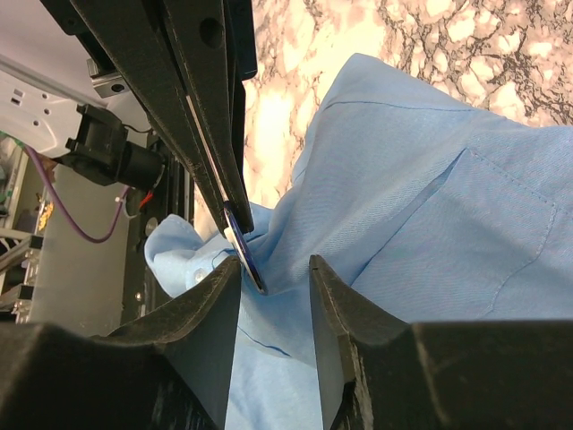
How far is the pocket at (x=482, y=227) laterally from where the fingertips are (millimetres)? Roughly is fine. Number only. Count right as positive.
+94
remaining fingertip advance to the pocket (millimetres)? Roughly is fine. Number only.
17
